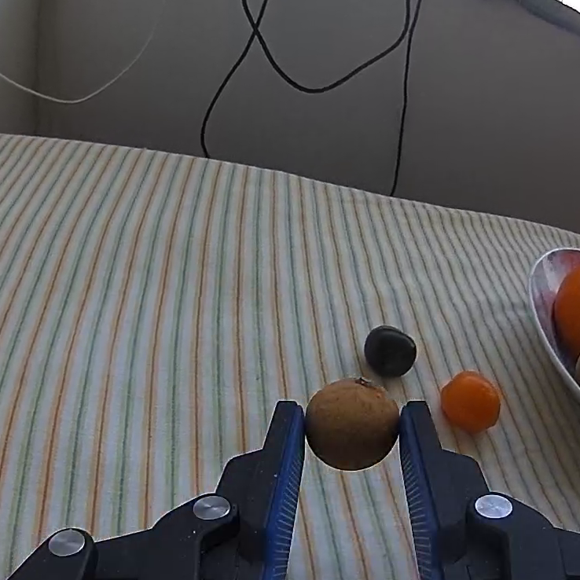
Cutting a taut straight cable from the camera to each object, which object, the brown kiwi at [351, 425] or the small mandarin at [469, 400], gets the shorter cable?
the brown kiwi
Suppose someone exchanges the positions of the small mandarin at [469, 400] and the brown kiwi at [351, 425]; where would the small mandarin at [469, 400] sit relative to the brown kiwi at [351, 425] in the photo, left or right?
left
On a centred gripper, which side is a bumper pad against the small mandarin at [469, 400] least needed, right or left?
left
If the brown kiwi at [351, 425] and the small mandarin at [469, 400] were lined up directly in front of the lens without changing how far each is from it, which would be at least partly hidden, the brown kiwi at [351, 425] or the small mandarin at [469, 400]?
the small mandarin
